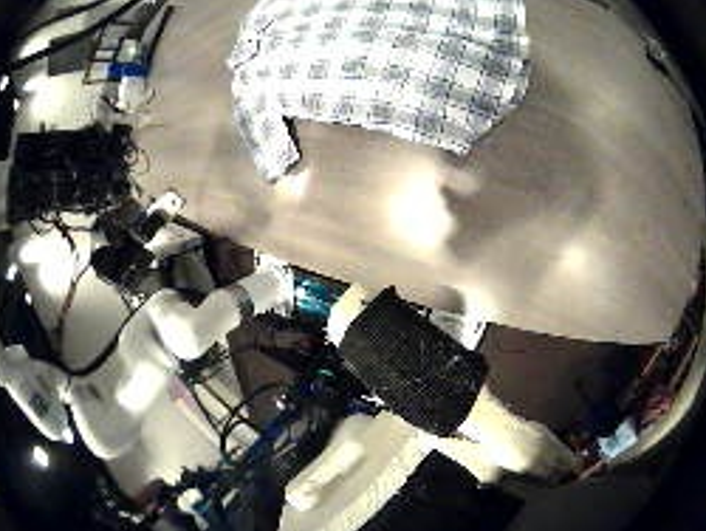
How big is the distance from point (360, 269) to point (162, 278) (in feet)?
5.404

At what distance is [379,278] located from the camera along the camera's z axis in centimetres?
35.2

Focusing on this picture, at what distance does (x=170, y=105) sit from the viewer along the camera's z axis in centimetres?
43.1

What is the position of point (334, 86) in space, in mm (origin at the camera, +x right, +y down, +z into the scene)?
(-22, -260, 249)

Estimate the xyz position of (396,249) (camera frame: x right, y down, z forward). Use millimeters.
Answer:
(67, -24, 325)

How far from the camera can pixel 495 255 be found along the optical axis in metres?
0.268

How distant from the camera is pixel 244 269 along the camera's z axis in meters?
1.762

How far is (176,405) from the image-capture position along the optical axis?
2.908 meters

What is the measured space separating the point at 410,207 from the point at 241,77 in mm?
425

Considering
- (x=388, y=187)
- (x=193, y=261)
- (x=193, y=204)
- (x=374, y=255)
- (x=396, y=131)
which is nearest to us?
(x=396, y=131)

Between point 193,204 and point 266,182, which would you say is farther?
point 193,204

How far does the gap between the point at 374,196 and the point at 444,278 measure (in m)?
0.162

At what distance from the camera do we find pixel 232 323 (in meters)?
0.413

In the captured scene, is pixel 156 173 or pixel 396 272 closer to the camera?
pixel 396 272

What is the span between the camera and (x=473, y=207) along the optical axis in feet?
0.856

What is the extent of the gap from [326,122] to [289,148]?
0.073m

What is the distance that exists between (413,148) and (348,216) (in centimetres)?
14.2

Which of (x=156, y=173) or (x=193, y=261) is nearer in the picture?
(x=156, y=173)

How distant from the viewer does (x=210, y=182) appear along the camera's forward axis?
17.65 inches

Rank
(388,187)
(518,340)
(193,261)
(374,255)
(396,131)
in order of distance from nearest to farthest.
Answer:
(396,131) → (388,187) → (374,255) → (518,340) → (193,261)

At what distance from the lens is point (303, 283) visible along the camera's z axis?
1.810 feet

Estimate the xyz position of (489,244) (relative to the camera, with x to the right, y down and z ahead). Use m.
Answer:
(0.190, -0.028, 0.266)

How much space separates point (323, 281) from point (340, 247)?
0.186 meters
